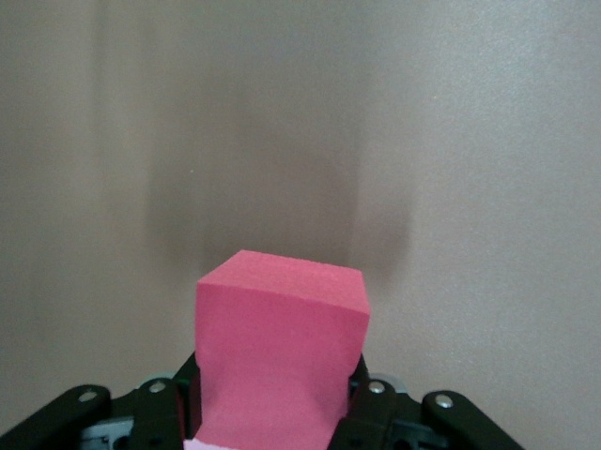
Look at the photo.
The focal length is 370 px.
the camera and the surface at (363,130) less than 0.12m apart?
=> nope
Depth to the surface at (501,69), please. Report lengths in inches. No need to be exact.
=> approximately 7in
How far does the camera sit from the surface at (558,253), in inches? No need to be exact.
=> approximately 7in
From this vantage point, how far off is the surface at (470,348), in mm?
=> approximately 186mm
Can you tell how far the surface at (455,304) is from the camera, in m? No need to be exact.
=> approximately 0.19m
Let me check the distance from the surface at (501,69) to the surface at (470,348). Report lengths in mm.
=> approximately 140mm
